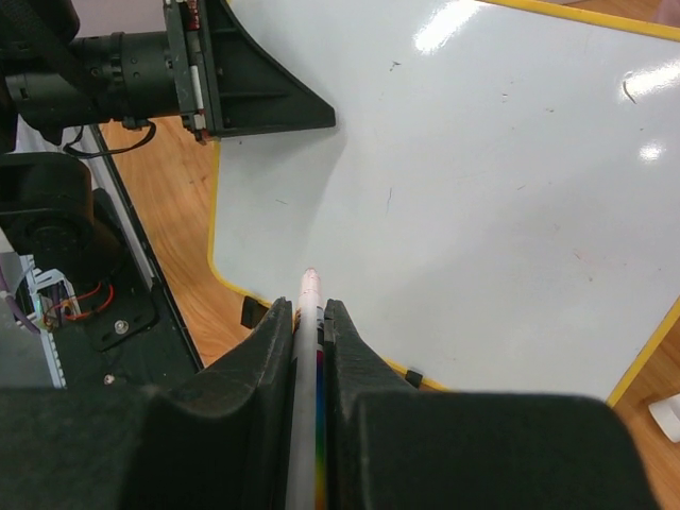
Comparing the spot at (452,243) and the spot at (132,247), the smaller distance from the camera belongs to the spot at (452,243).
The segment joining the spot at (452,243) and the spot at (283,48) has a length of 18.1 centimeters.
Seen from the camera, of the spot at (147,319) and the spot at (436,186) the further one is the spot at (147,319).
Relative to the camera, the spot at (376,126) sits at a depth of 31.1 centimeters.
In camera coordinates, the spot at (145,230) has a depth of 51.4 centimeters.
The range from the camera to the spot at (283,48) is 32.0 centimeters.
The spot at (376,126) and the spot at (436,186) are 5.7 centimeters apart.
